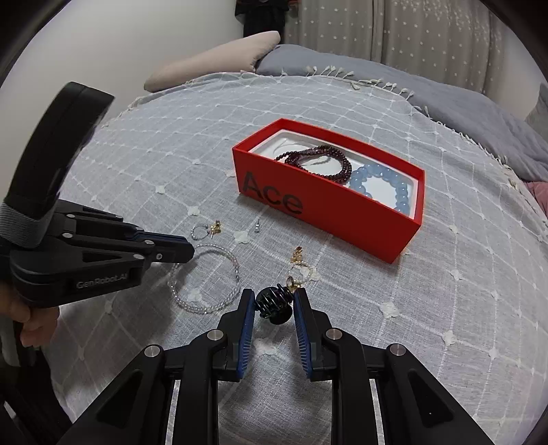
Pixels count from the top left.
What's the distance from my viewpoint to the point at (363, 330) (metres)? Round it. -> 0.14
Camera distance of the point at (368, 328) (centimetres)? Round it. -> 14
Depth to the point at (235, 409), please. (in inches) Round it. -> 4
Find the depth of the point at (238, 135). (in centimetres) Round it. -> 32
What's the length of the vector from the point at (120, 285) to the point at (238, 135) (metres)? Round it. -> 0.30
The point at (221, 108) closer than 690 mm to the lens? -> Yes.
